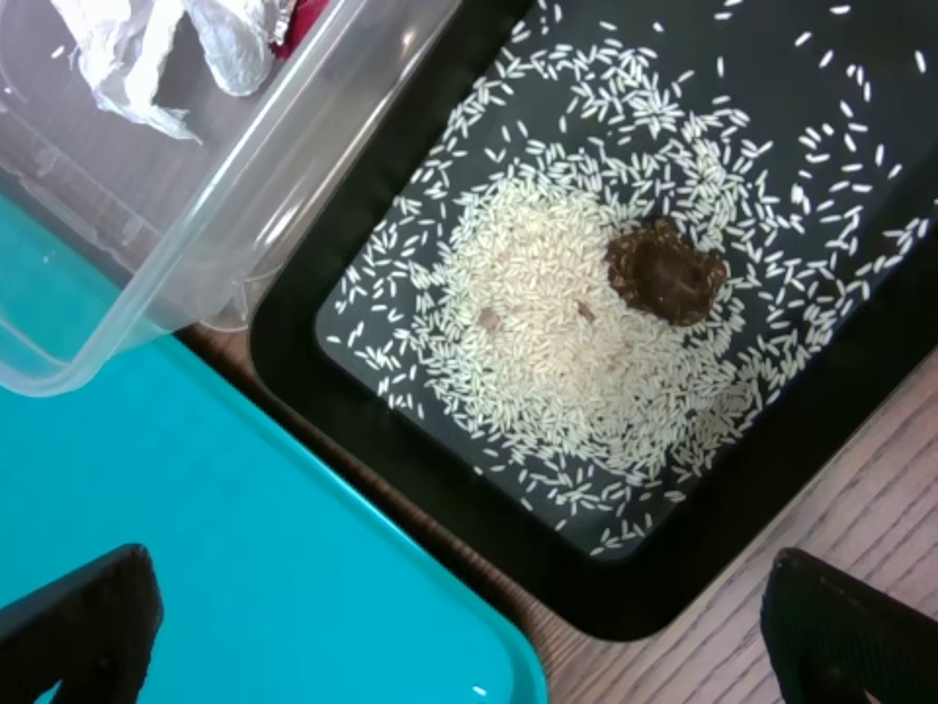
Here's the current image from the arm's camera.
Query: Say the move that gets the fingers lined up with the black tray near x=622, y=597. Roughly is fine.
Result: right by 7 cm, then down by 13 cm
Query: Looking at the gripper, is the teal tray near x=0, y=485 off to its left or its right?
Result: left
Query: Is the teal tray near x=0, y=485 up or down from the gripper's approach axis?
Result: down
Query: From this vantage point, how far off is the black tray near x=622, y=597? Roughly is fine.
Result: 26 cm
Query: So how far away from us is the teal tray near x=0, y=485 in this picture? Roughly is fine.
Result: 30 cm
